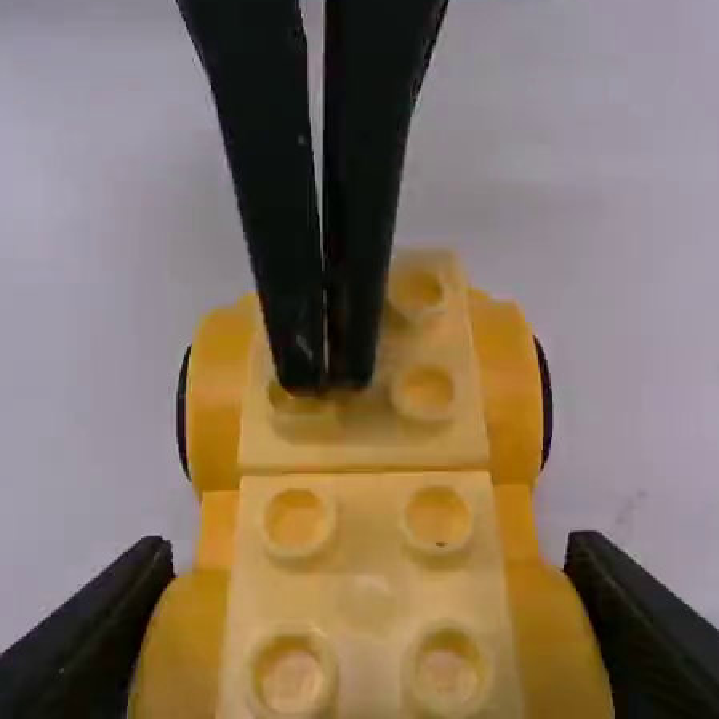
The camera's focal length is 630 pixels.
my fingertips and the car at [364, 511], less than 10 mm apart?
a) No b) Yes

a

